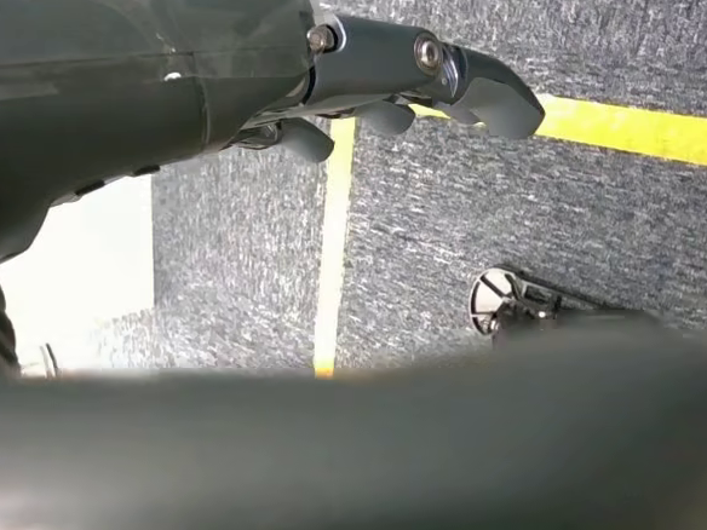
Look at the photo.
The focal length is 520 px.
distance camera the surface at column 162, row 223
Measure in centimetres. Answer: around 82.0 cm
What's farther from the viewpoint: the surface at column 233, row 291 or the surface at column 674, row 168? Answer: the surface at column 233, row 291
Which is closer to where the photo was taken from, the surface at column 358, row 311 or the surface at column 235, row 315? Answer: the surface at column 358, row 311
Judging by depth only, is the surface at column 380, row 234 nearer to the viewer than the surface at column 109, row 281? True or false? Answer: true
How far apart are the surface at column 358, row 311 and the surface at column 109, row 281 in real space, point to point (centimetres)? Answer: around 51.5 cm
